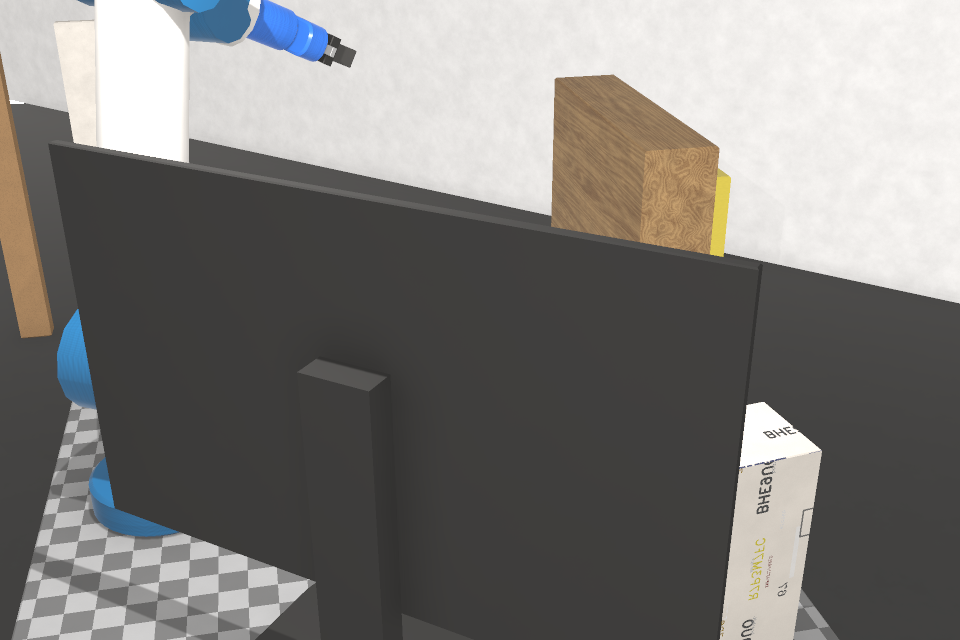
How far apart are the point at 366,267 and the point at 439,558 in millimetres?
211

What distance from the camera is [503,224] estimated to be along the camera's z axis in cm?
60.9

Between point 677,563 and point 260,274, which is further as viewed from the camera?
point 260,274

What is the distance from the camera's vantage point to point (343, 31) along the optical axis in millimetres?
3876

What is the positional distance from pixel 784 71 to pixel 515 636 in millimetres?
2622

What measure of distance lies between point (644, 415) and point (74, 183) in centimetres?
43.6

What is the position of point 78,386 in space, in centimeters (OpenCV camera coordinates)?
(-35.7, 5.9, 96.1)

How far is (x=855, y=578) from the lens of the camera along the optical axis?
194.4 cm

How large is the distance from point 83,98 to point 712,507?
3.824 metres

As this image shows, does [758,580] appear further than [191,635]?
No

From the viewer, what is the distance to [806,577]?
6.388ft

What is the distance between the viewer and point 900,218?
9.883ft

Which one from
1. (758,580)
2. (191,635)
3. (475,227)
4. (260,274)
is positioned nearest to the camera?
(475,227)

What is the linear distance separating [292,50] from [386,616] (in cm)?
68.0

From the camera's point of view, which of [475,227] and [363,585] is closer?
[475,227]

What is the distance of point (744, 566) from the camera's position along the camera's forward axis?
78.1 centimetres

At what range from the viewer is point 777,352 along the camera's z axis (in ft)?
9.004

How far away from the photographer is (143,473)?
858mm

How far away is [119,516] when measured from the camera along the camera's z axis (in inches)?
38.90

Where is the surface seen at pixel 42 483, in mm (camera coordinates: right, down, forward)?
(-903, 337, 2232)

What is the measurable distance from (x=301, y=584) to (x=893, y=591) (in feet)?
4.398

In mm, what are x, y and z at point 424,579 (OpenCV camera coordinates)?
(-39, 181, 752)

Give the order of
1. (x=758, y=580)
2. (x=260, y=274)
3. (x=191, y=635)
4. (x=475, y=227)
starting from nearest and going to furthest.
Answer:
1. (x=475, y=227)
2. (x=260, y=274)
3. (x=758, y=580)
4. (x=191, y=635)
